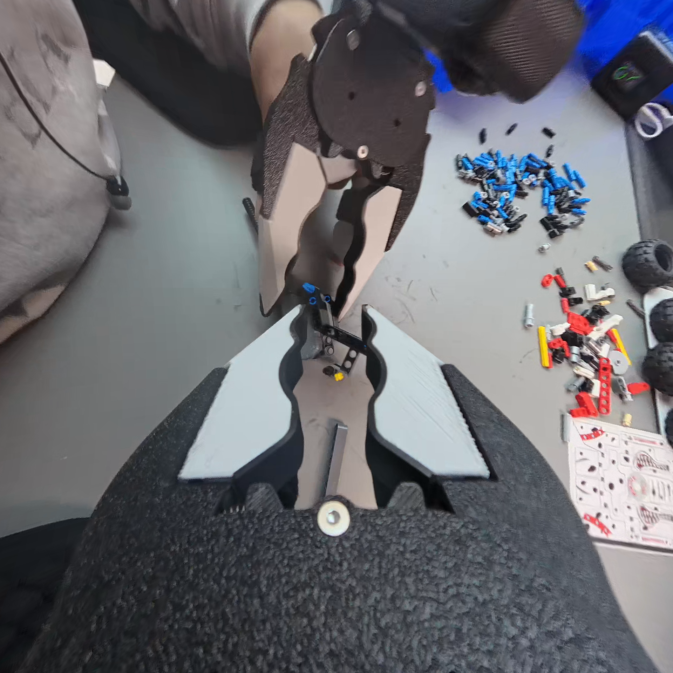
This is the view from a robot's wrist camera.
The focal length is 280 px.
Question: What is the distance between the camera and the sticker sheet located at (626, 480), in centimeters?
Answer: The estimated depth of the sticker sheet located at (626, 480) from the camera is 26.4cm.

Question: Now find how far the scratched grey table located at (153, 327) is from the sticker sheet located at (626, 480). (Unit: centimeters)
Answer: The direct distance between the sticker sheet located at (626, 480) and the scratched grey table located at (153, 327) works out to 43.0cm.

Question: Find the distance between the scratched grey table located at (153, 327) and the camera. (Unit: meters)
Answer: The distance from the camera to the scratched grey table located at (153, 327) is 0.200m.

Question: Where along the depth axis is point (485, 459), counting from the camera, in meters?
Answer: Looking through the camera, point (485, 459) is about 0.066m away.

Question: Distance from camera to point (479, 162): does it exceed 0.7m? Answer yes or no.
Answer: no

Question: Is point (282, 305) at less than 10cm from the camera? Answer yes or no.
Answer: no

